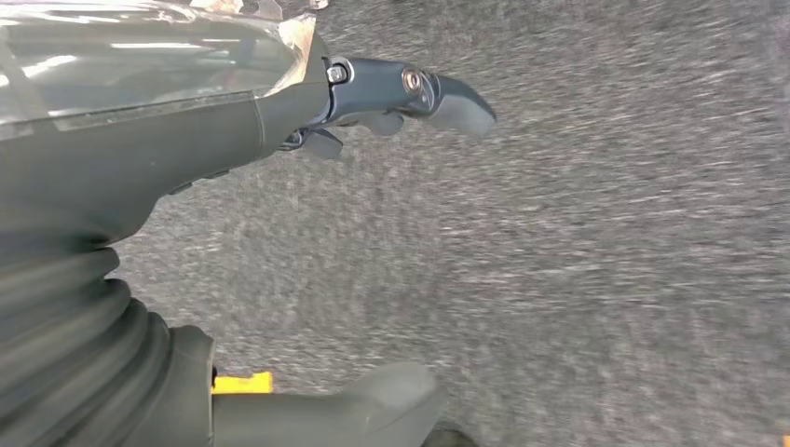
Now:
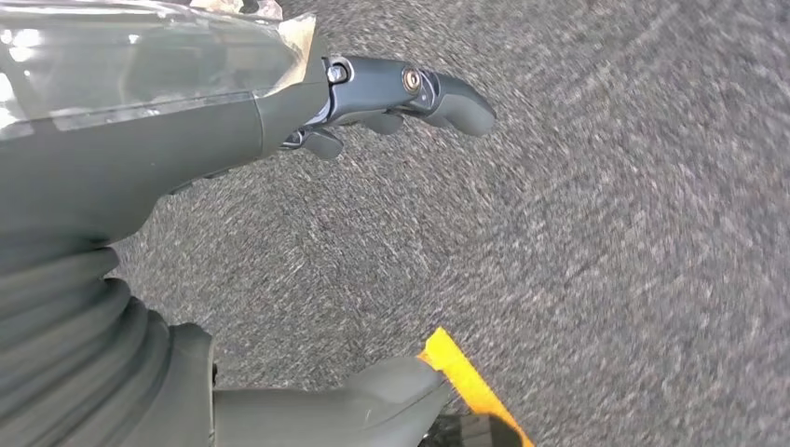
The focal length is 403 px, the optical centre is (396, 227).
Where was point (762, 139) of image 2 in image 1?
[730, 157]
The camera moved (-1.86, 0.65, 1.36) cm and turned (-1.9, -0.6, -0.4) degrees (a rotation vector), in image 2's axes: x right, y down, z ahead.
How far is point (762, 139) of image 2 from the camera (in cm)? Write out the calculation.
Match in image 1: (730, 157)
Lens distortion: small
With the camera's turn undone = (730, 157) rotated by (1.9, 0.6, 0.4) degrees = (740, 145)
Shift in x = 740 - 762 = -22 px
Pixels from centre = 740 - 396 = 344 px
Depth = (focal length * move right - pixels from centre * move ahead) / shift = (403 * (-1.86) - 344 * 1.36) / (-22) = (-749.58 - 467.84) / (-22) = -1217.42 / (-22) = 55.3 cm
